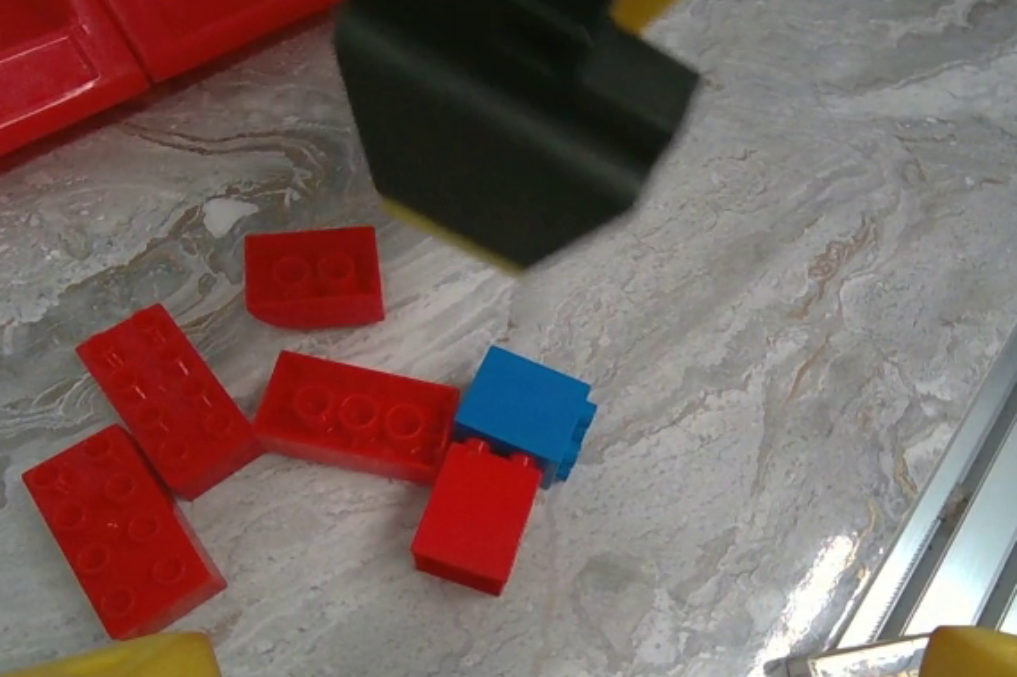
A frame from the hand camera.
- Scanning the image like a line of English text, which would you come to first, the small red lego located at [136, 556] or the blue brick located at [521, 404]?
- the small red lego
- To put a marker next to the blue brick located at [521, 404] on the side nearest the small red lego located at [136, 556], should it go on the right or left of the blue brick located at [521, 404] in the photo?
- left
